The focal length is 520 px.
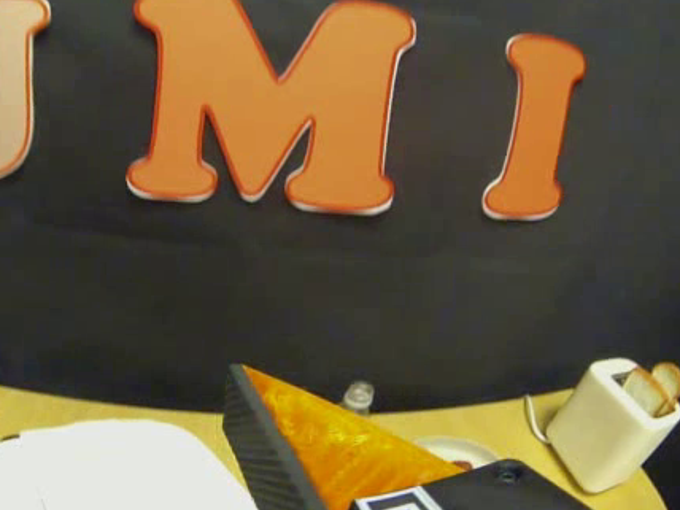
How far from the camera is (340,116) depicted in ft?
2.018

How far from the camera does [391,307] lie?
2.489 feet

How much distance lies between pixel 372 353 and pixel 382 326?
5.5 centimetres

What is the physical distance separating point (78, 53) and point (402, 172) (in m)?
0.451

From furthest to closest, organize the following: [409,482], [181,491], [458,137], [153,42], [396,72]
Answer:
[458,137] → [396,72] → [153,42] → [181,491] → [409,482]

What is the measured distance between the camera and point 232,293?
0.697 metres

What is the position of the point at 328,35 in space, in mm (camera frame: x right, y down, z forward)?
(4, -291, 567)

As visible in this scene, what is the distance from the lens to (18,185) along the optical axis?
56.9 centimetres

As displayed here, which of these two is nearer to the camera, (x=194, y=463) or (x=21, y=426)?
(x=194, y=463)

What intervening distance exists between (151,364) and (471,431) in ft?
1.857

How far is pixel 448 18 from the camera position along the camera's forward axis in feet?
1.952

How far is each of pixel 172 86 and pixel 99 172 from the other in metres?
0.161

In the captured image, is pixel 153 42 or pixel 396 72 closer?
pixel 153 42

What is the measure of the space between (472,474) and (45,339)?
30.10 inches

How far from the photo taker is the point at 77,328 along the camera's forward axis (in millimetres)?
685

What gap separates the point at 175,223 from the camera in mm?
636

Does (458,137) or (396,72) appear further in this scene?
(458,137)

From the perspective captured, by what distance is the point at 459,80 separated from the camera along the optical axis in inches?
24.88

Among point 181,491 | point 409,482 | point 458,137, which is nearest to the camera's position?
point 409,482

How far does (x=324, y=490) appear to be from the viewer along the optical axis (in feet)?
0.331

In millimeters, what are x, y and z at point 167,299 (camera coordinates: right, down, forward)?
(-238, 74, 685)

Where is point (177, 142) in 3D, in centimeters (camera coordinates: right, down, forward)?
(-19.7, -15.8, 58.6)

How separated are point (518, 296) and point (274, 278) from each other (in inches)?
15.89
